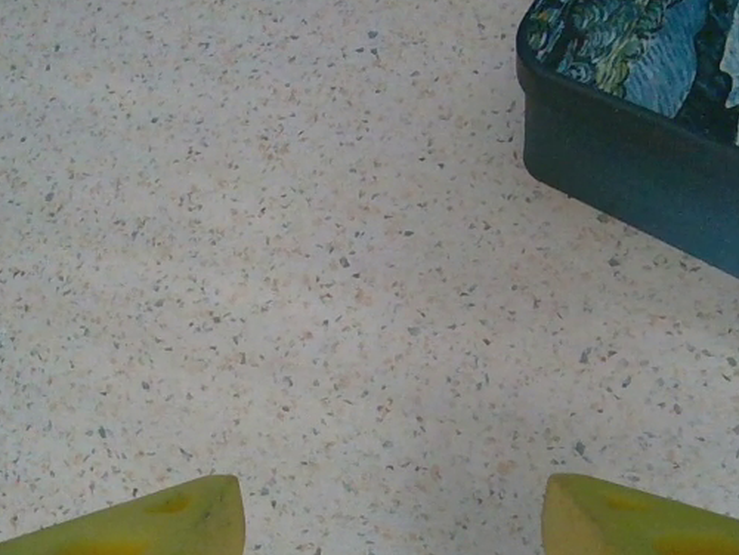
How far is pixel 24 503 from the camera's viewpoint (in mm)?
242

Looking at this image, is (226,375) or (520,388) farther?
(226,375)

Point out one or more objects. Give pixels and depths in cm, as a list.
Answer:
- dark swirl-painted box [677, 209]: 17.9 cm

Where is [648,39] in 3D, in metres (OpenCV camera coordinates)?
(0.073, -0.062, 0.150)

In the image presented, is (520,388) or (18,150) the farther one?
(18,150)

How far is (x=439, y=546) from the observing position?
19.9cm

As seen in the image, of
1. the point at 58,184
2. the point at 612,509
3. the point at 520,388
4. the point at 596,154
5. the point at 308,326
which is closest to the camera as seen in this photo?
the point at 612,509

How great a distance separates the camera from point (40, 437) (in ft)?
0.815

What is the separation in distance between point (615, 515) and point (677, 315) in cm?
15.0

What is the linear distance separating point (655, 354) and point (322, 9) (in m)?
0.206

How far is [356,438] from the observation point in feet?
0.708

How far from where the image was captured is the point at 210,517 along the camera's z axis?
0.259 feet

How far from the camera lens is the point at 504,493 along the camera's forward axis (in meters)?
0.199

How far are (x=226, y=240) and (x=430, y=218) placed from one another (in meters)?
0.088

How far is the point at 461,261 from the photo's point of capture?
8.80 inches

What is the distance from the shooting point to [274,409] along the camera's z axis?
22.6 cm

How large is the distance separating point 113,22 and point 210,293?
16.1 cm

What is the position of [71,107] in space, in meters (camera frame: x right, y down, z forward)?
(-0.148, -0.085, 0.292)
